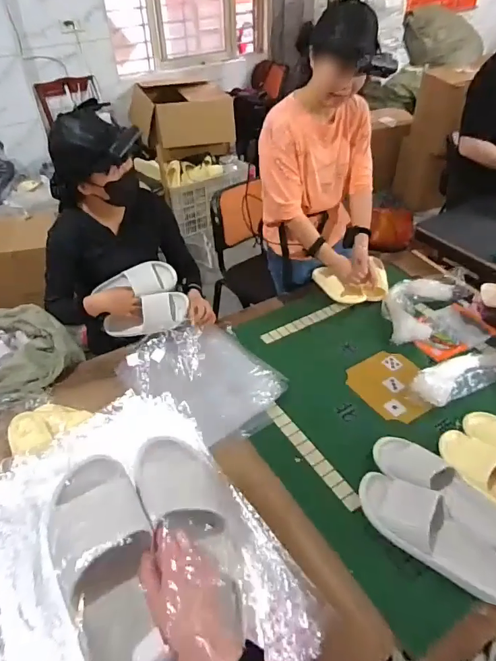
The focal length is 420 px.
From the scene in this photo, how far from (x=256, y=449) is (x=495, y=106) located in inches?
71.13

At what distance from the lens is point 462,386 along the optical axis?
48.53 inches

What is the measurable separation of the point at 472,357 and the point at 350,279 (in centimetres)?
43.4

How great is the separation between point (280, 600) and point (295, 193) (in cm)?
115.6

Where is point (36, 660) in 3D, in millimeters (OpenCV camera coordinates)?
(-246, 382, 488)

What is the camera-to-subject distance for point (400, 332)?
4.466 feet

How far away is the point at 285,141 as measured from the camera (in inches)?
50.37

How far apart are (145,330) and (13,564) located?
2.457 feet

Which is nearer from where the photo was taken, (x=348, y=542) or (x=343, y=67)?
(x=348, y=542)

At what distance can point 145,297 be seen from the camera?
1244mm

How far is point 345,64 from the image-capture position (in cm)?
118.1

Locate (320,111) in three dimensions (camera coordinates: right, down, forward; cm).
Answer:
(22.9, -70.1, 132.0)

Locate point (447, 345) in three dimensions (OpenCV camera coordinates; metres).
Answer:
(0.617, 0.045, 1.334)

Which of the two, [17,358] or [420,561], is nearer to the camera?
[420,561]

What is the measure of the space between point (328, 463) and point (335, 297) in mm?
674

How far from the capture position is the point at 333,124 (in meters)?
1.35

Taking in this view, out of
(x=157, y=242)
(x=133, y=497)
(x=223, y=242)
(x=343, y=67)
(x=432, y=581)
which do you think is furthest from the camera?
(x=223, y=242)

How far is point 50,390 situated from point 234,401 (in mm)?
527

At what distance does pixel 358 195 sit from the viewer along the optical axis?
147.9 centimetres

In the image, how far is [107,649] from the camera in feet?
1.51

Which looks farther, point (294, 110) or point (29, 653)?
point (294, 110)

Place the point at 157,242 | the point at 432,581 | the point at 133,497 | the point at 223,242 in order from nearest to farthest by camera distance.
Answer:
the point at 133,497 → the point at 432,581 → the point at 157,242 → the point at 223,242

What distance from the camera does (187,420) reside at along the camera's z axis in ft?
2.40
